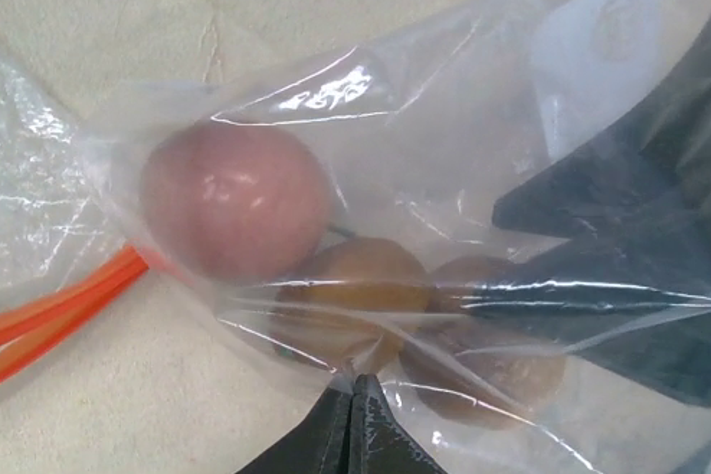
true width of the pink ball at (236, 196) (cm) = 7.0
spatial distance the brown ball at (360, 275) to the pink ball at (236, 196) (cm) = 5.5
